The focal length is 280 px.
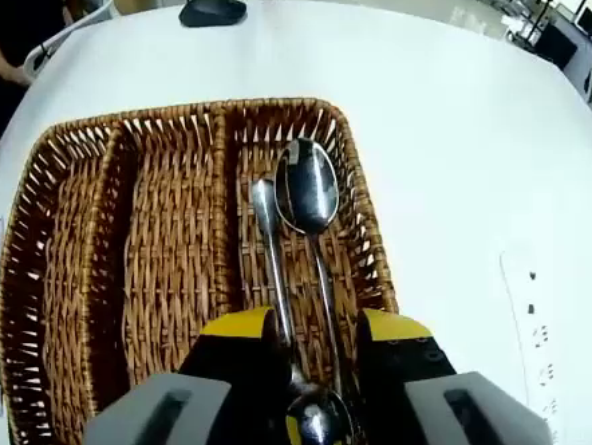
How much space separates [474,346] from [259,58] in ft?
1.17

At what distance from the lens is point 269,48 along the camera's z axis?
29.5 centimetres

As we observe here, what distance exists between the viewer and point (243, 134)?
0.670 feet

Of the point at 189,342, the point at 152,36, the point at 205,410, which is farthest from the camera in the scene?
the point at 152,36

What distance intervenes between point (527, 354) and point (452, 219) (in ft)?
0.49

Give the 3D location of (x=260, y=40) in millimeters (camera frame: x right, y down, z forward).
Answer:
(-48, -226, 302)

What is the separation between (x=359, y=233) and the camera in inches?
6.66

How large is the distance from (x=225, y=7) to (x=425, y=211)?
366mm

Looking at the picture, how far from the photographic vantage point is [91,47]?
29.0cm

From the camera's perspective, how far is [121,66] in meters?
0.27

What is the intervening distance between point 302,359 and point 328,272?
0.196 feet

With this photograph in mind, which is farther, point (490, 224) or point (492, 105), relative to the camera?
point (492, 105)

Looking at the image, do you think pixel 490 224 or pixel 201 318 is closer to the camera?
pixel 201 318

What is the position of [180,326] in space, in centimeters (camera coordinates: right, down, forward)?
(-7.3, 6.7, 16.1)

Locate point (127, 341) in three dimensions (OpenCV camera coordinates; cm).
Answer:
(-11.0, 8.1, 15.1)

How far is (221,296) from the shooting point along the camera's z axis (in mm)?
132

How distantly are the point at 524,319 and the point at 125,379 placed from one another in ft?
1.03

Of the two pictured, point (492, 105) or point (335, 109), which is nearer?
point (335, 109)

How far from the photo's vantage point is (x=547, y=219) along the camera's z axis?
0.23 m

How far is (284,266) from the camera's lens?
0.601 feet

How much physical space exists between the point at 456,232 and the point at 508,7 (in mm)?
5508

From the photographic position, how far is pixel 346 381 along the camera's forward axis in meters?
0.15

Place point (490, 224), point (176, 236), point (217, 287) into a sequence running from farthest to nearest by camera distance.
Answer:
point (490, 224) → point (176, 236) → point (217, 287)
